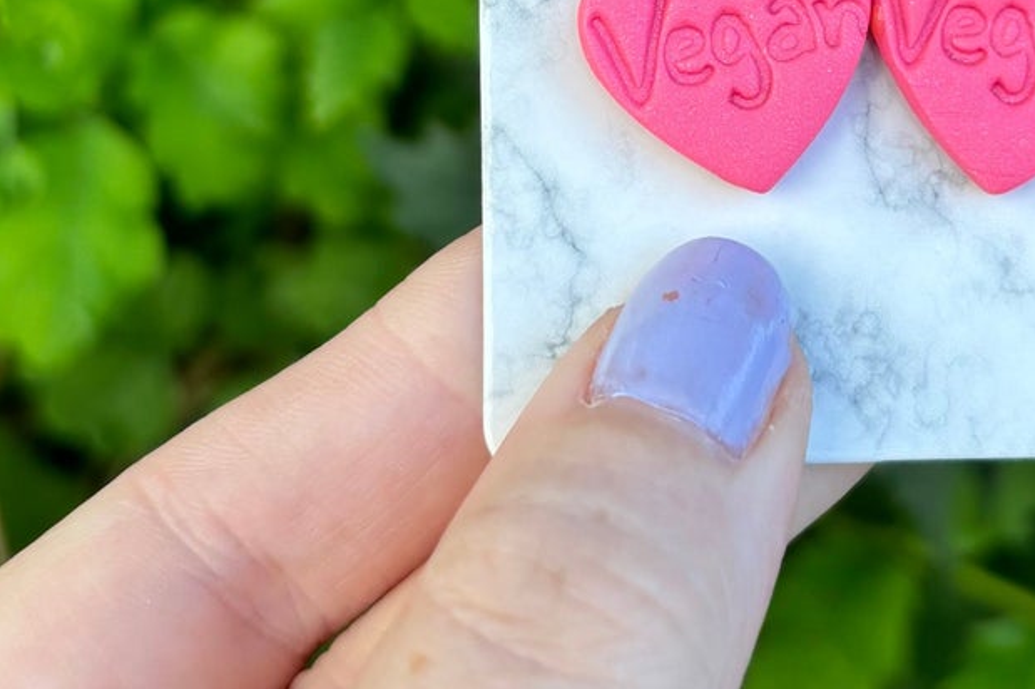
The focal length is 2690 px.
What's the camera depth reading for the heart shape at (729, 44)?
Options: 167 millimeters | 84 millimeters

167 millimeters

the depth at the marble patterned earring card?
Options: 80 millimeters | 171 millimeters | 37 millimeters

171 millimeters

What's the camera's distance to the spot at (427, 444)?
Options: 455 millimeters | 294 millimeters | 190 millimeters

190 millimeters

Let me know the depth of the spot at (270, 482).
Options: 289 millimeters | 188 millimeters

188 millimeters

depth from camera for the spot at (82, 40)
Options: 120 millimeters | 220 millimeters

220 millimeters

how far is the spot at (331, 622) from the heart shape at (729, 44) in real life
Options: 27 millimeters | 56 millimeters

56 millimeters

